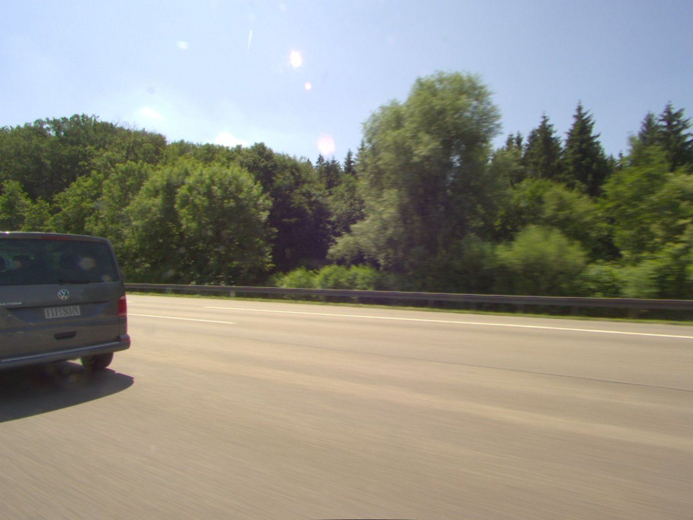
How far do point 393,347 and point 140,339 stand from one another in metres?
4.58

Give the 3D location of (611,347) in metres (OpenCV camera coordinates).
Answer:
(5.26, 1.67, 8.20)

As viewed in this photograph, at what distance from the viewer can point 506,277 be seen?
74.7 ft

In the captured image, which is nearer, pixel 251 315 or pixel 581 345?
pixel 581 345

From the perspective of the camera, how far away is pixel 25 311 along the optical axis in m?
4.36

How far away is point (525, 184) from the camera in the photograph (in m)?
45.9

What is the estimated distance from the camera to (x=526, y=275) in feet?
77.0

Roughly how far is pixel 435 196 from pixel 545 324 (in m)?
17.1

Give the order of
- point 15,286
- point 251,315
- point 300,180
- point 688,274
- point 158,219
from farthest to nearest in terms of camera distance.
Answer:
1. point 300,180
2. point 158,219
3. point 688,274
4. point 251,315
5. point 15,286

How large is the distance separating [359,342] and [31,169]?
76178 mm

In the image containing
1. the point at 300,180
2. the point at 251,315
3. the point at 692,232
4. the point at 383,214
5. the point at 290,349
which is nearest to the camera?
the point at 290,349

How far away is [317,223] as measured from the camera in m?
50.2

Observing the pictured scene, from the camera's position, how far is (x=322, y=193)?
167 feet

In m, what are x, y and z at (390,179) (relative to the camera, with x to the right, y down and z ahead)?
(3.13, -5.48, 30.20)

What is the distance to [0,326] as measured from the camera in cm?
438

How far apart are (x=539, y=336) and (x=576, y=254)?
13.6 metres

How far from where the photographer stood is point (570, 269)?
69.7 ft

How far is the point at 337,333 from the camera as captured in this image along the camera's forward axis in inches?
407

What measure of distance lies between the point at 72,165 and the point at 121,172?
27478 mm

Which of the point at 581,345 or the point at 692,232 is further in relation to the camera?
the point at 692,232

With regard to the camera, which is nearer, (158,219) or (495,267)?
(495,267)

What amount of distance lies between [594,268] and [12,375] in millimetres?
26373

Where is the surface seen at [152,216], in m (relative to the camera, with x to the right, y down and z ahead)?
(-16.78, -3.65, 37.65)
